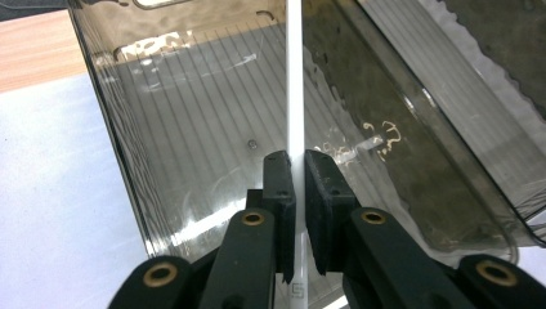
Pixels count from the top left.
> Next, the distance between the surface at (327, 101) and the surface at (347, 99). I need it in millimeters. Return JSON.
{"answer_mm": 22}
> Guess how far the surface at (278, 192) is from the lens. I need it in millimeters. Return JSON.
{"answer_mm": 81}
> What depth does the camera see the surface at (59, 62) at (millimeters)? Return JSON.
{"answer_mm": 235}
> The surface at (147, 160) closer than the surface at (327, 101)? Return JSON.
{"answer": true}
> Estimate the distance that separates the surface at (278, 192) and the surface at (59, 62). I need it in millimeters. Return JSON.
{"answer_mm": 255}
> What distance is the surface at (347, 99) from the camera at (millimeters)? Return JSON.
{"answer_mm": 218}
